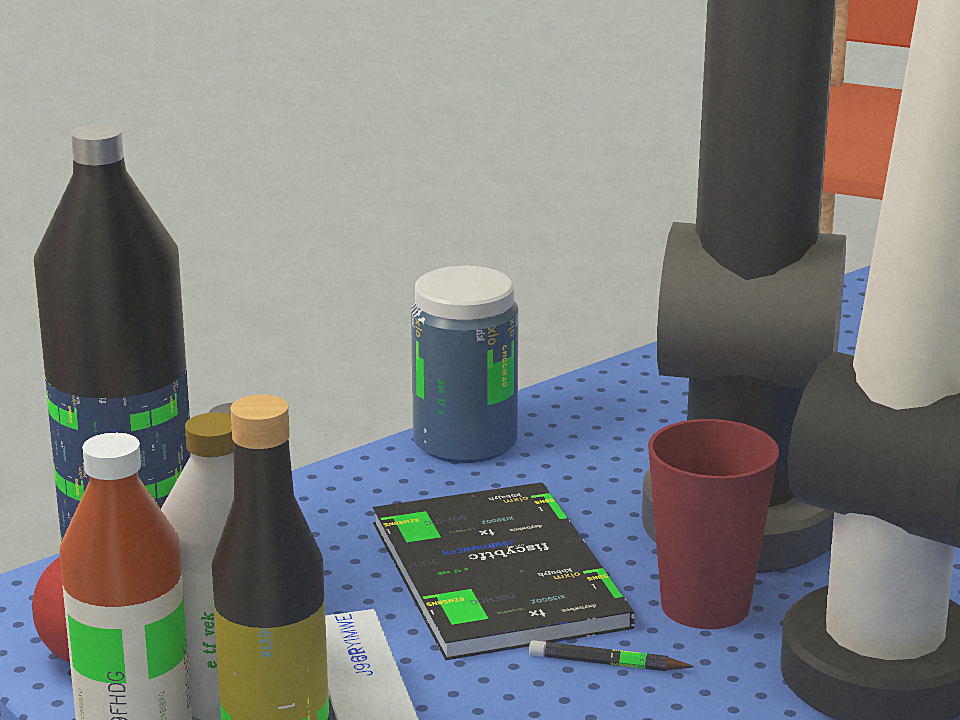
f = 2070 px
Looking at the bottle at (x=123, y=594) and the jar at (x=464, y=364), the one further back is the jar.
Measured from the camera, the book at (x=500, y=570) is 1.4 m away.
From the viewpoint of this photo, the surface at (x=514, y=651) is 1.3 m away.
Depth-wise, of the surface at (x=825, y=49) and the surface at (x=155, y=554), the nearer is the surface at (x=155, y=554).
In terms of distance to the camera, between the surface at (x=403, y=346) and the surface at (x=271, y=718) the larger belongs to the surface at (x=403, y=346).
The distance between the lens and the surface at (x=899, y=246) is 1.2 m.
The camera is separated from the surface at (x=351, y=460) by 1.5 m.
